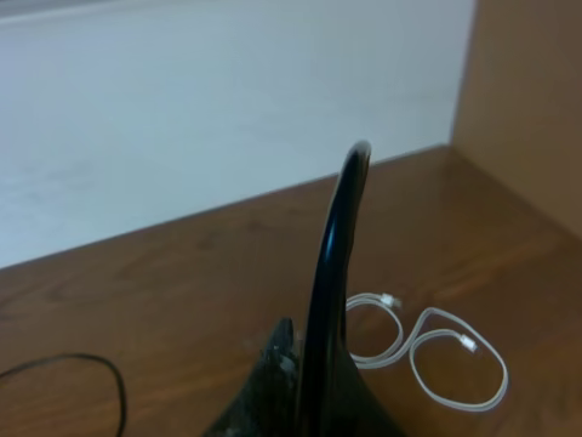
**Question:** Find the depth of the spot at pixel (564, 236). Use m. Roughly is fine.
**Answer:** Looks like 0.61 m.

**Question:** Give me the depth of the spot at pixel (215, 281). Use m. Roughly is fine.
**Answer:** Close to 0.61 m.

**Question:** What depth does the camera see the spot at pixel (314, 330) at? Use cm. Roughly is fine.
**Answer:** The depth is 8 cm.

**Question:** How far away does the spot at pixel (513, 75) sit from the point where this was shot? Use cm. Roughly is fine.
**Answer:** I'd estimate 65 cm.

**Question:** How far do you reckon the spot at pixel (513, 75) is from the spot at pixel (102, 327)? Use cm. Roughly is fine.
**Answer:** Just about 76 cm.

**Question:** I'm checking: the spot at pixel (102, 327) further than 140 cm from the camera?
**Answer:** No.

